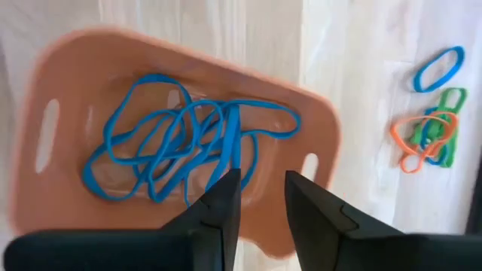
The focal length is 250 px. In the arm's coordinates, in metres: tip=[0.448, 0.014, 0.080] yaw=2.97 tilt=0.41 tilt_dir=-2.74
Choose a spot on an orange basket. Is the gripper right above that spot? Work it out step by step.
Orange basket: at (91, 66)
Going straight down, the gripper lands at: (225, 150)
Offset right in the picture ≈ -0.078 m
Offset up in the picture ≈ 0.053 m
Picture right, in the arm's axes = (cos(yaw), sin(yaw)) = (cos(2.97), sin(2.97)) = (-0.985, 0.171)
Picture up, in the arm's axes = (-sin(yaw), cos(yaw)) = (-0.171, -0.985)
Move = offset right × picture right + offset up × picture up = -0.078 × (-0.985, 0.171) + 0.053 × (-0.171, -0.985) = (0.068, -0.066) m
Target = tip + move = (0.448, 0.014) + (0.068, -0.066) = (0.516, -0.052) m
Length of the move = √(0.068² + (-0.066)²) = 0.095 m
Lined up (within 0.02 m)? 0.095 ≥ 0.02, so no
